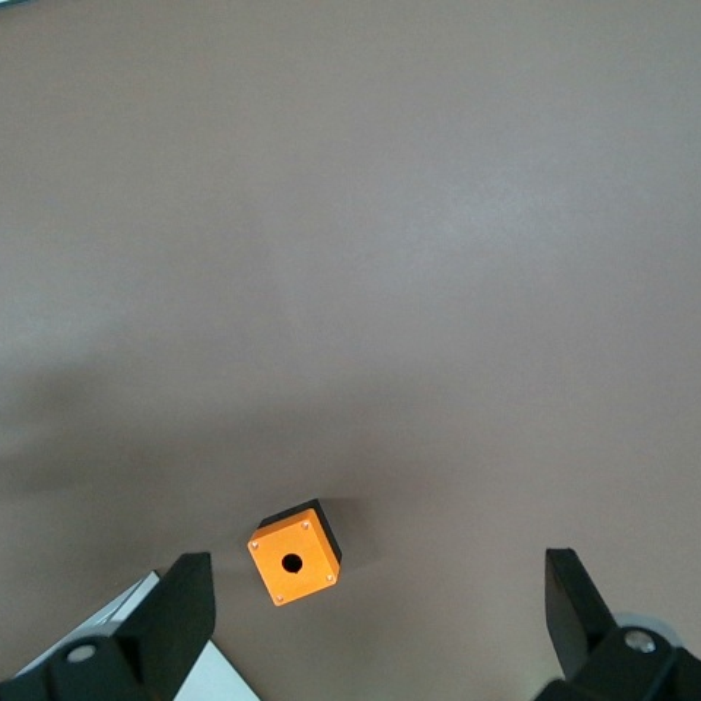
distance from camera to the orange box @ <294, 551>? Approximately 23.4 in.
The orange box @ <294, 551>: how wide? 3.4 in or so.
